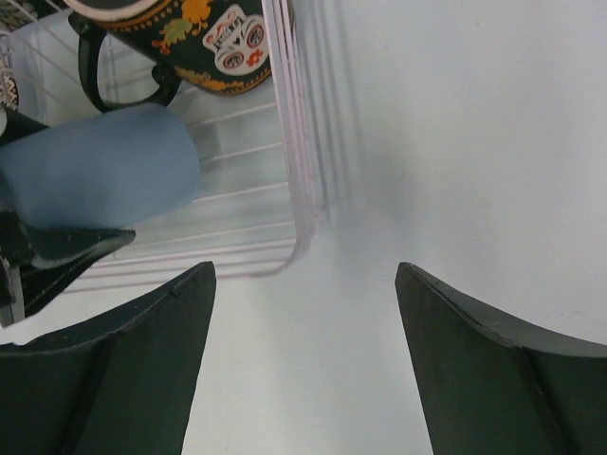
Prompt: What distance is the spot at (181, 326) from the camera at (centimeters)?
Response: approximately 11.3 cm

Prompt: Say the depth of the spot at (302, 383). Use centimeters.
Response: approximately 29.9 cm

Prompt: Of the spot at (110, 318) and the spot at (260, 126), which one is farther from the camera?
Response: the spot at (260, 126)

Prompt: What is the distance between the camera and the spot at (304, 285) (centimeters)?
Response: approximately 29.8 cm

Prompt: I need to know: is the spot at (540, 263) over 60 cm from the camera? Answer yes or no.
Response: no

